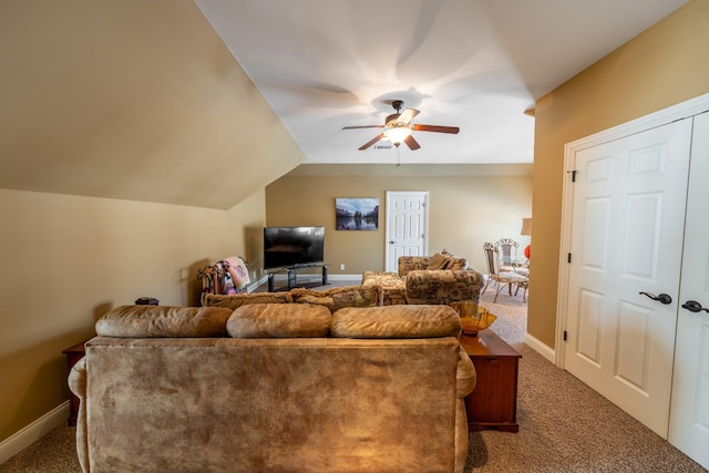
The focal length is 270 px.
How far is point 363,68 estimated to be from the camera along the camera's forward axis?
88.5 inches

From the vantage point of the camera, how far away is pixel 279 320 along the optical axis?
1.42 metres

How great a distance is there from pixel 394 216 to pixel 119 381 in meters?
5.55

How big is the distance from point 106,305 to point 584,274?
13.8 ft

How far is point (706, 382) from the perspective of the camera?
1.59m

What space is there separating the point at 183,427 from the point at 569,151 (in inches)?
140

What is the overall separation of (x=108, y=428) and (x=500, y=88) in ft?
12.4

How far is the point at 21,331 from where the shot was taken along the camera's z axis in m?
1.75

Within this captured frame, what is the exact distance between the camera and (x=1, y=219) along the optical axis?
5.44 ft

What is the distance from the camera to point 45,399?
6.07ft

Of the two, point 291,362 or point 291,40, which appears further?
point 291,40

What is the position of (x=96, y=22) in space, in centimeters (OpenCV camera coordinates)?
(-127, -105, 133)

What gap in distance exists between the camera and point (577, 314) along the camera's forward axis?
243cm

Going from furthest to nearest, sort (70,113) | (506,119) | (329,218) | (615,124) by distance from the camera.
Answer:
(329,218) > (506,119) > (615,124) > (70,113)

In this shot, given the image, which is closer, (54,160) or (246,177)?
(54,160)

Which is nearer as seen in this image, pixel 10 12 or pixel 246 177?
pixel 10 12

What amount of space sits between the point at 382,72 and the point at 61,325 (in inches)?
125

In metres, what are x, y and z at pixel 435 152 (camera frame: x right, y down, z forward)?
(1.54, -1.59, 5.10)

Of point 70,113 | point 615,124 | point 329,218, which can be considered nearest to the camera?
point 70,113

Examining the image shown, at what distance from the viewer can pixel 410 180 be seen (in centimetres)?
630

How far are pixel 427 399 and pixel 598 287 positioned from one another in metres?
1.92

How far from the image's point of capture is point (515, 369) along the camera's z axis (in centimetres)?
179

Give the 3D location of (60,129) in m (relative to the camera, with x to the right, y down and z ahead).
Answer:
(-1.76, -0.64, 1.62)
